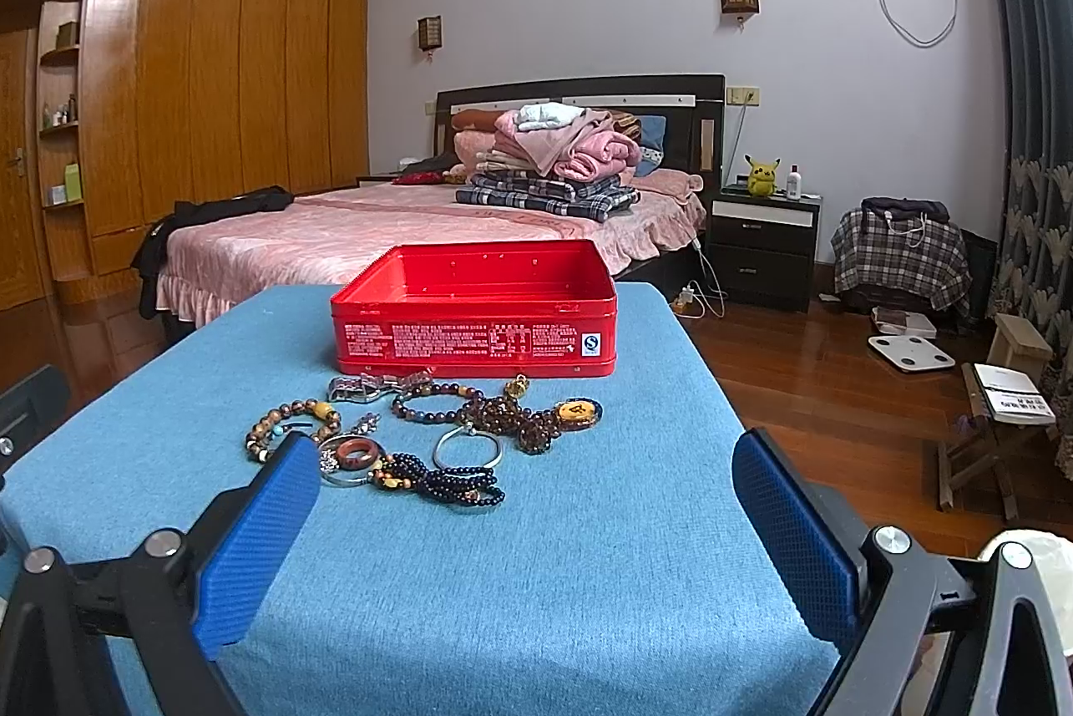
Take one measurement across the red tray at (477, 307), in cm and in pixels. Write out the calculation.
Physical size ~ 23.5 cm
Edge pixels: (332, 312), (616, 307)
Size in the image = sqrt((616 - 332)**2 + (312 - 307)**2) = 284 px
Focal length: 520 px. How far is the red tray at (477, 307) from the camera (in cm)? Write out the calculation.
Depth = focal length * physical size / size in the image = 520 * 23.5 / 284 = 43.0 cm
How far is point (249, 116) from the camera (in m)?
3.045
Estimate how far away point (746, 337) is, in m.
1.776
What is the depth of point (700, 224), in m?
2.253
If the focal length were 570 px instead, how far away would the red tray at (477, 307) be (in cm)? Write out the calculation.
Depth = focal length * physical size / size in the image = 570 * 23.5 / 284 = 47.2 cm
